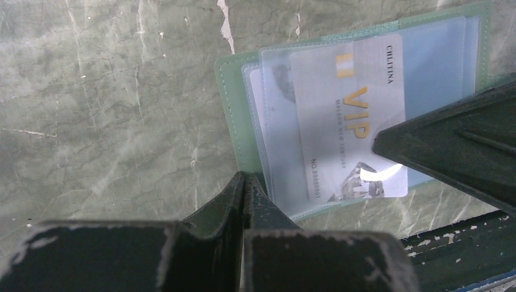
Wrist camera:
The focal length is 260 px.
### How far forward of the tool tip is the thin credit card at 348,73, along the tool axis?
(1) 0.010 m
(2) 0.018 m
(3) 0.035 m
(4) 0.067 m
(3)

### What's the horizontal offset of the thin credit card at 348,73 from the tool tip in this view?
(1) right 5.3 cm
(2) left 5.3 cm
(1)

